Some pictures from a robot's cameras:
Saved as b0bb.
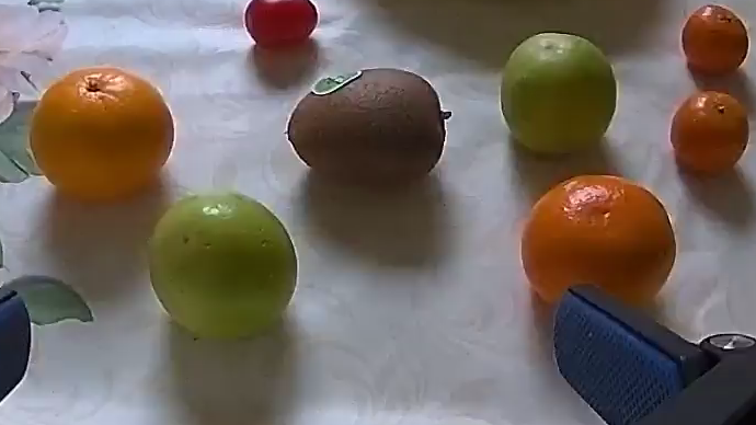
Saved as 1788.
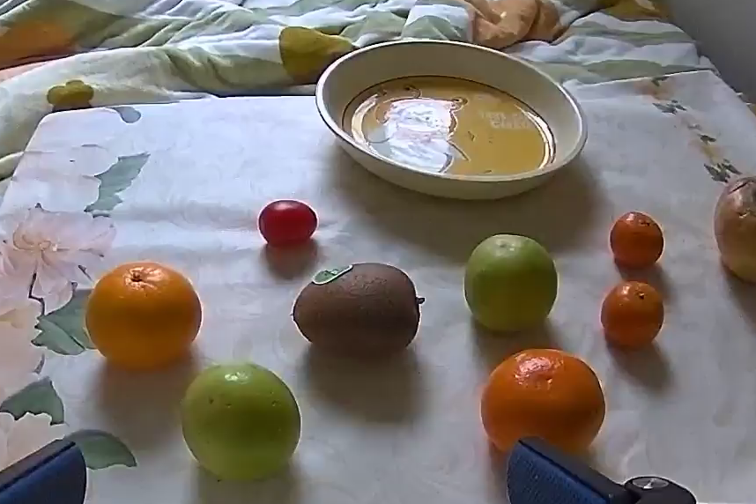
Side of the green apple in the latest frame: left.
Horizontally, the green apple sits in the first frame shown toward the left.
